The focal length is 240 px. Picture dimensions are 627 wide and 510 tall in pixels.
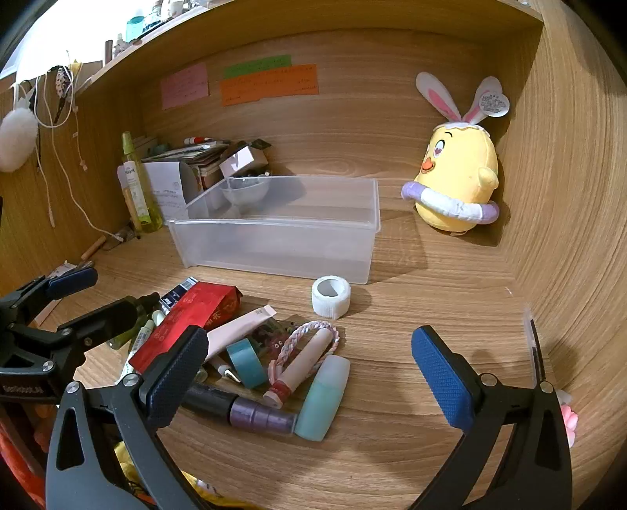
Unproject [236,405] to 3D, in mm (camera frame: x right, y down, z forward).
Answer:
(-50, 99, 139)

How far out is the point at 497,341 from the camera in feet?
0.585

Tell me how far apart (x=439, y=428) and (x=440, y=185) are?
29.0 centimetres

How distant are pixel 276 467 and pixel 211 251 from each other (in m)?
0.250

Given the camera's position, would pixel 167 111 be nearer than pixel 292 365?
No

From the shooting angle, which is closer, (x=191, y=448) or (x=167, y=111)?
(x=191, y=448)

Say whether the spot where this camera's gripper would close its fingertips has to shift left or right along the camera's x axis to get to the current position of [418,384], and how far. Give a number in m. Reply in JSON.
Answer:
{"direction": "right", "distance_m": 0.088}

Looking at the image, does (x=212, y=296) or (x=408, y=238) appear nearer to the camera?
(x=212, y=296)

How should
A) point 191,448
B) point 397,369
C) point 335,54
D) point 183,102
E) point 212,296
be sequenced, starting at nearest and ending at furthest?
point 191,448 → point 397,369 → point 212,296 → point 335,54 → point 183,102

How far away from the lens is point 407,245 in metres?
0.326

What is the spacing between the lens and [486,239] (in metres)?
0.324

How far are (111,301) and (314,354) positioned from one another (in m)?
0.306

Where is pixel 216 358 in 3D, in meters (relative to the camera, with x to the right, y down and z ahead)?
(-0.079, 0.085, 0.185)

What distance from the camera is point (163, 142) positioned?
48.3 centimetres

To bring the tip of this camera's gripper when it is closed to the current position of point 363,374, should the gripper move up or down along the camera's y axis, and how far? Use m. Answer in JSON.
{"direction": "down", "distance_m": 0.057}

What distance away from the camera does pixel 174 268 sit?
1.047ft

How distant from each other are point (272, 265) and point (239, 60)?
0.426 metres

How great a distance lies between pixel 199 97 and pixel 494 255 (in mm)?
644

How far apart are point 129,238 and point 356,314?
1.557 ft

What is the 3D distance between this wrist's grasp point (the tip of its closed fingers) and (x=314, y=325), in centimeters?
8.0

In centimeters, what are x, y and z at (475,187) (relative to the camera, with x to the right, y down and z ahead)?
(22.2, -9.7, 25.7)

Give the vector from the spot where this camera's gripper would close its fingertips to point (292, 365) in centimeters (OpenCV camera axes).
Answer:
(-1.4, 4.2, 4.1)

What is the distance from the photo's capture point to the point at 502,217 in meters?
0.288

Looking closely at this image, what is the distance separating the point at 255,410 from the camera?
138 millimetres

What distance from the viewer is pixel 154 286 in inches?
11.26

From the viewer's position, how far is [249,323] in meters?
0.191

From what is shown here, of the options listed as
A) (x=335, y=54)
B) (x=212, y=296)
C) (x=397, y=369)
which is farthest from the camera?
(x=335, y=54)
